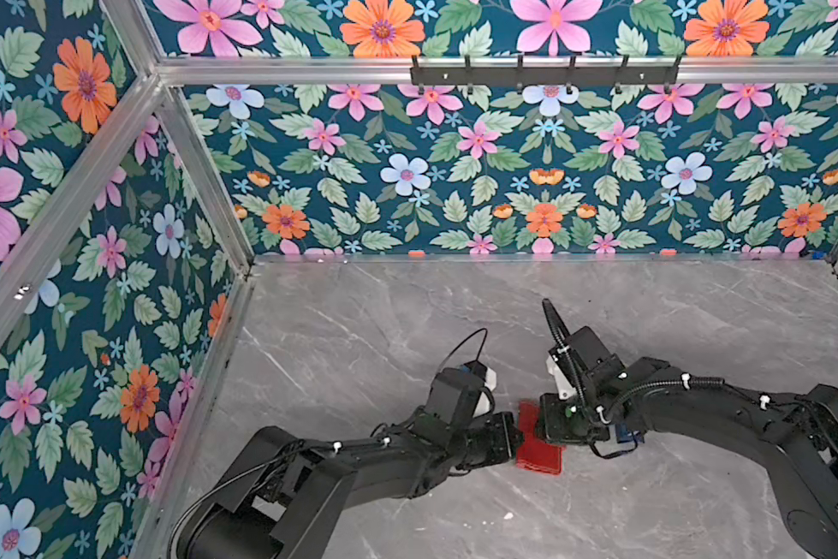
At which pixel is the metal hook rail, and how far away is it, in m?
(467, 75), 0.941 m
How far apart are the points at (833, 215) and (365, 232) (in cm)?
90.0
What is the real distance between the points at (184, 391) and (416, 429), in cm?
54.7
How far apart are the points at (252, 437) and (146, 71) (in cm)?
70.6
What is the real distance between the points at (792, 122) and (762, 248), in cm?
28.5
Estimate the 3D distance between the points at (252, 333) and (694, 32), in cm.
88.6
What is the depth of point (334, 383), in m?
1.058
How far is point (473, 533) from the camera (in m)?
0.899
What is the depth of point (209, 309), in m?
1.178
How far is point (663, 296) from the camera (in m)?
1.173
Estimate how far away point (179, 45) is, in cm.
93.9
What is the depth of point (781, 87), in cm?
99.4
